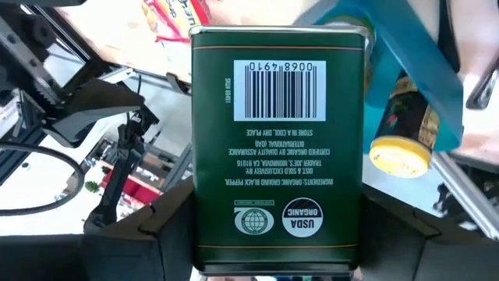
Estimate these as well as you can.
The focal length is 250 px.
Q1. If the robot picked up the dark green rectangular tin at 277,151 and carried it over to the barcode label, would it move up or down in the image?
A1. up

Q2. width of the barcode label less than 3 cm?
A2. Yes.

